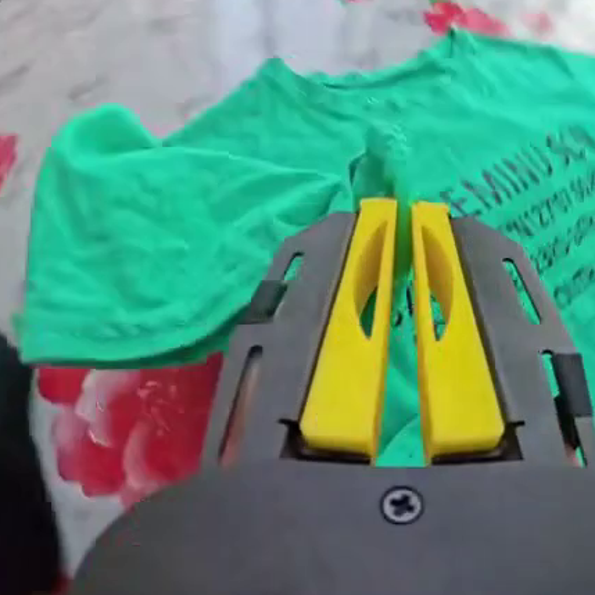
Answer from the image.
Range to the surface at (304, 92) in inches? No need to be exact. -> 13 in
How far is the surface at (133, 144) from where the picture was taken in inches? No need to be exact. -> 12 in
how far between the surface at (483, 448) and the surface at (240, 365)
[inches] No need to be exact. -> 2 in
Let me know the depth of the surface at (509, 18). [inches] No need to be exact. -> 17 in
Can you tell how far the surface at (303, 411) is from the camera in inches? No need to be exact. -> 3 in
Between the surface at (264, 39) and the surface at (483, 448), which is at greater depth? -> The surface at (264, 39)
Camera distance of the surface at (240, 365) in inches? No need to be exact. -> 3 in
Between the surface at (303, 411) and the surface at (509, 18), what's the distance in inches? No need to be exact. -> 25 in
